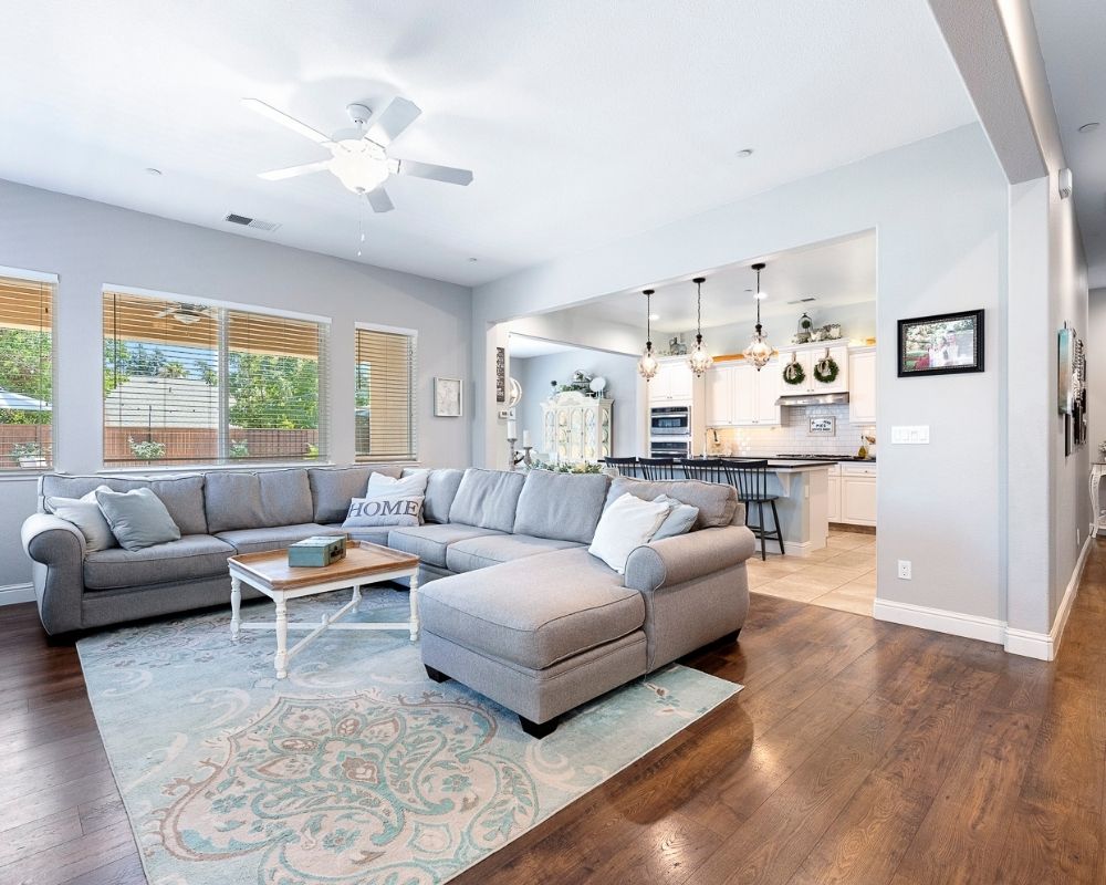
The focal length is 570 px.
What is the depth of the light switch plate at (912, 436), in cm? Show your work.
Opposite edges: (890, 435), (930, 435)
Real span ≈ 23.5 cm
Apparent span = 930 - 890 = 40 px
Distance from the camera = focal length × real span / apparent span = 570 × 23.5 / 40 = 334.9 cm
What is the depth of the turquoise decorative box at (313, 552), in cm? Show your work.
Opposite edges: (287, 551), (345, 551)
Real span ≈ 30.7 cm
Apparent span = 345 - 287 = 58 px
Distance from the camera = focal length × real span / apparent span = 570 × 30.7 / 58 = 301.7 cm
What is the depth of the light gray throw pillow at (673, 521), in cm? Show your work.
Opposite edges: (650, 541), (697, 508)
Real span ≈ 29.6 cm
Apparent span = √((697 - 650)² + (541 - 508)²) = 57 px
Distance from the camera = focal length × real span / apparent span = 570 × 29.6 / 57 = 296.0 cm
